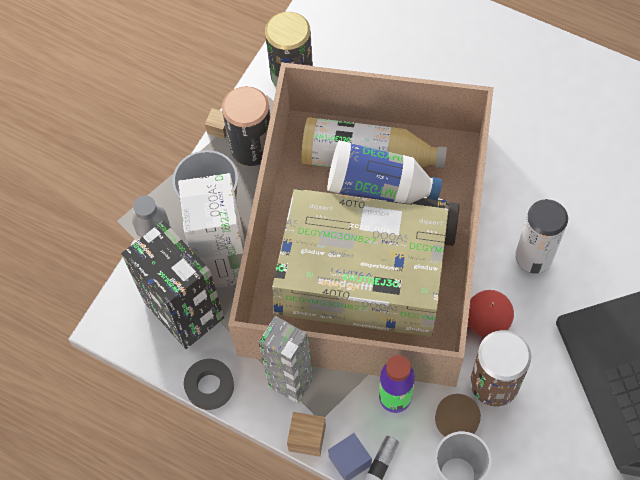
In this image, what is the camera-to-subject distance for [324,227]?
4.884 feet

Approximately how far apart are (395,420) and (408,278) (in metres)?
0.202

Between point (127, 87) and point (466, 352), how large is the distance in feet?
3.942

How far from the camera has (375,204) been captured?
4.964 ft

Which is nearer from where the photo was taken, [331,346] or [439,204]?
[331,346]

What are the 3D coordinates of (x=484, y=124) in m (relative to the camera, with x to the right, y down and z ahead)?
(0.226, -0.158, 1.558)

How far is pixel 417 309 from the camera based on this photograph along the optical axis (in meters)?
1.420

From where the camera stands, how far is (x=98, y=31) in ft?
8.268

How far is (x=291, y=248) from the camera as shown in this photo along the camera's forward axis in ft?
4.814

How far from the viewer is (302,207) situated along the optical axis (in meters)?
1.508

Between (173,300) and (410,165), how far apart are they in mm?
366

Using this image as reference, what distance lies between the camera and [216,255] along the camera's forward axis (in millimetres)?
1496

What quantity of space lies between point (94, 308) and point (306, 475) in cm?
67.4

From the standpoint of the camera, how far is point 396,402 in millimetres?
1468

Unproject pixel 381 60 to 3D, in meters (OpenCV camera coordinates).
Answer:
(0.095, -0.276, 1.745)

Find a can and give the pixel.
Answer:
[246, 123]

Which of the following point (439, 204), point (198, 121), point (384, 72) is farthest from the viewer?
point (198, 121)
